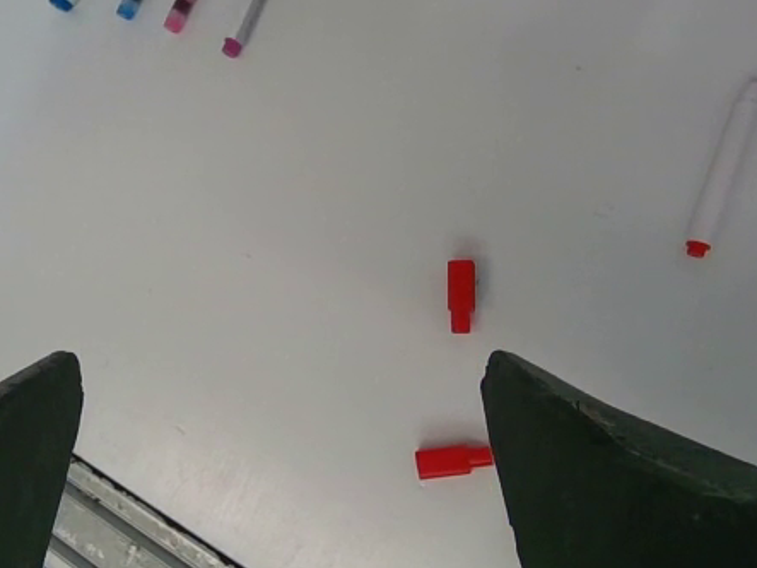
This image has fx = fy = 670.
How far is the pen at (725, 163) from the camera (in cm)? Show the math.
Actual size ≈ 8.5 cm
Opposite edges: (692, 257), (756, 78)
Apparent size = sqrt((756 - 692)^2 + (257 - 78)^2) = 190 px
Depth = focal length * actual size / apparent size = 670 * 8.5 / 190 = 30.0 cm
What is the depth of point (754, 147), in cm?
29.0
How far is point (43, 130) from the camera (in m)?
0.41
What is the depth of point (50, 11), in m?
0.43
